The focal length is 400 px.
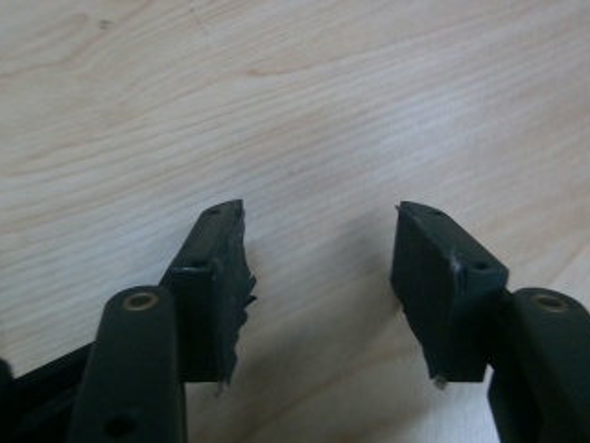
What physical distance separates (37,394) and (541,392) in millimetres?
72

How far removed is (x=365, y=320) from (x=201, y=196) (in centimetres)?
5.9

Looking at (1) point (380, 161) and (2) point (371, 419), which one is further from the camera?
(1) point (380, 161)

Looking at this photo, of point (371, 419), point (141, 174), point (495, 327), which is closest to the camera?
point (495, 327)

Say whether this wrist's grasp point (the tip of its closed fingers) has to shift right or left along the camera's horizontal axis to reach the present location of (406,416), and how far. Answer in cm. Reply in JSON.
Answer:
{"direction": "right", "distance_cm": 2.1}

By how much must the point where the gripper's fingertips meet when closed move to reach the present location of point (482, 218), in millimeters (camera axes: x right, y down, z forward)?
(47, -8, 2)

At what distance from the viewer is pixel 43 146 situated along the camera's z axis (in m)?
0.126

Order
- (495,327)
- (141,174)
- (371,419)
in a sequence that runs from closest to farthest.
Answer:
(495,327)
(371,419)
(141,174)

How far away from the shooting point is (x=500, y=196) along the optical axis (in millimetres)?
118

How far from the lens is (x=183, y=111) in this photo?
130 millimetres

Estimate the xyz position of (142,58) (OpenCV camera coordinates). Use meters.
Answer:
(-0.054, -0.057, 0.139)

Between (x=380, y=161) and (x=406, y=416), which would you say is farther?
(x=380, y=161)

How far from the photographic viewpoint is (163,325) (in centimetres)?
6.1

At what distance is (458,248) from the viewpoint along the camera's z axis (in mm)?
73

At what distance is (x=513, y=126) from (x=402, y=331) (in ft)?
0.243

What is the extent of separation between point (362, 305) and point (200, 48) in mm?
103

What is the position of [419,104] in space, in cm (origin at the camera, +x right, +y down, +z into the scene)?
(4.0, -3.8, 13.0)

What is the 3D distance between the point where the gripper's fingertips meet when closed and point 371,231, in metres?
0.016

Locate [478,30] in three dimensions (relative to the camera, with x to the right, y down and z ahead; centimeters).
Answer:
(6.4, -6.7, 14.1)

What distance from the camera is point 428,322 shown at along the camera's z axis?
0.078m

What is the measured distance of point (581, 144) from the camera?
0.124m

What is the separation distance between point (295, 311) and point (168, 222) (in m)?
0.045

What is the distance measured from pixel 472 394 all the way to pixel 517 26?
0.403 ft

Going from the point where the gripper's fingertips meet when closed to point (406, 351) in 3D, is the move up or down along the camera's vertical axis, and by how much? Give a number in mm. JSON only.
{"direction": "down", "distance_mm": 26}

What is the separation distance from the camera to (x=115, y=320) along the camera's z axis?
0.202 ft

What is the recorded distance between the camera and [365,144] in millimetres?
125

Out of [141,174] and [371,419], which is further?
[141,174]
